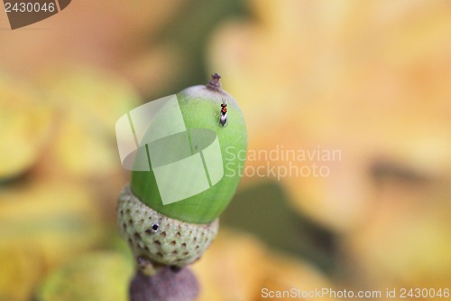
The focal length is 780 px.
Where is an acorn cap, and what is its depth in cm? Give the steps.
Location: (161, 235)
Edge pixels: (117, 218), (203, 252)
Size in pixels = sqrt((203 - 117)^2 + (252 - 218)^2) = 92 px
True size: about 1.3 cm
Depth = focal length * true size / size in pixels = 780 * 1.3 / 92 = 11.0 cm
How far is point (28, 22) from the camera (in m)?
0.164
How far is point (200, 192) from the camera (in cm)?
11.1
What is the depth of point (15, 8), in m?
0.160
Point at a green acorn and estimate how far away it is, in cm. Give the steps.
Location: (193, 211)
Edge pixels: (144, 273), (227, 94)
Size in pixels = sqrt((227 - 144)^2 + (273 - 94)^2) = 197 px
True size: about 2.8 cm
Depth = focal length * true size / size in pixels = 780 * 2.8 / 197 = 11.1 cm
